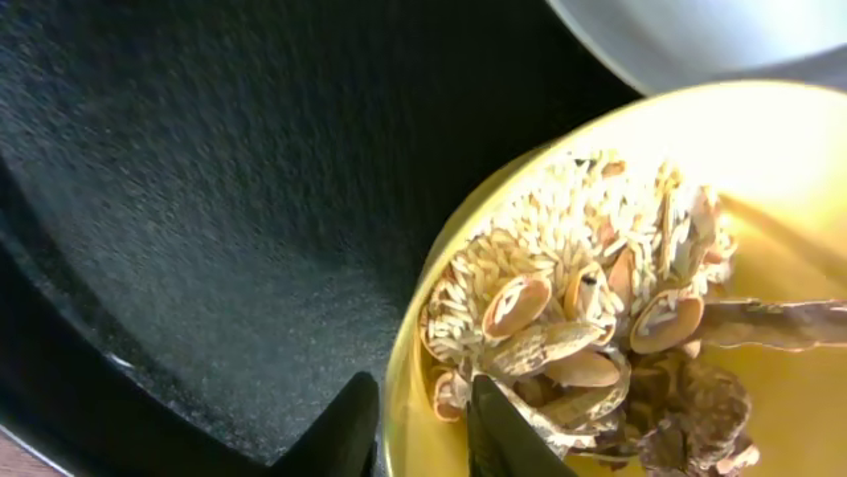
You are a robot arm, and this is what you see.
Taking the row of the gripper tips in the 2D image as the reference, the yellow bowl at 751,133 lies above it.
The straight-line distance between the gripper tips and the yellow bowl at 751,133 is 9.0 centimeters.
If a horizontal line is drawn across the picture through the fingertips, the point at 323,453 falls below it.
